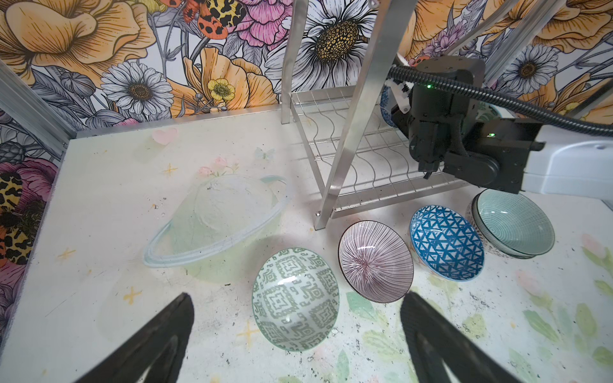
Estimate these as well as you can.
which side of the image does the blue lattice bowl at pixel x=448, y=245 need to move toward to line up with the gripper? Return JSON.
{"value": "left"}
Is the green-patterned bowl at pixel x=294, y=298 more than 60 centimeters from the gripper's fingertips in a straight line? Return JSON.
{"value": false}
